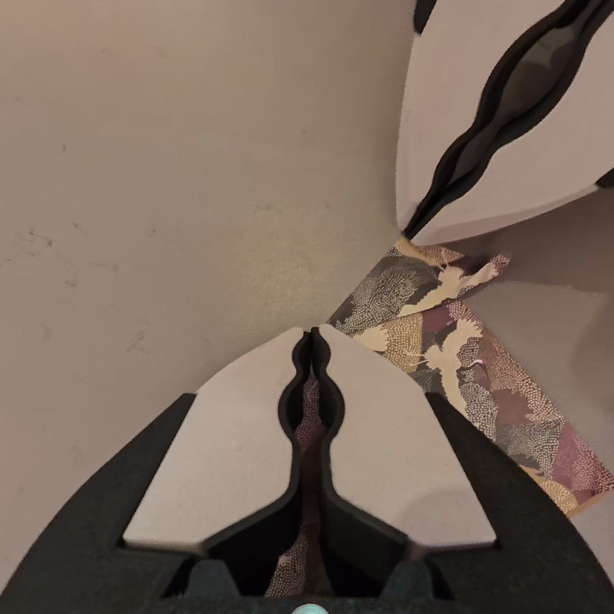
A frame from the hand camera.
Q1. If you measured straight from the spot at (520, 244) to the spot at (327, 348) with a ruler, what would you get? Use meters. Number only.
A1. 0.083

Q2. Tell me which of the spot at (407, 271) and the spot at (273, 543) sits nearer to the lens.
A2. spot at (273, 543)

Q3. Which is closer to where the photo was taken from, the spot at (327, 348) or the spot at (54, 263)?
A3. spot at (327, 348)

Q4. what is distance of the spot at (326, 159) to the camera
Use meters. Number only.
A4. 0.163

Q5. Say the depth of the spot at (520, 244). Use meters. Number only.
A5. 0.140

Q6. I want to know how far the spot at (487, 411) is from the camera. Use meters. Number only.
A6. 0.128

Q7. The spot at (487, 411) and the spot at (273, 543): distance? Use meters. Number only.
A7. 0.093

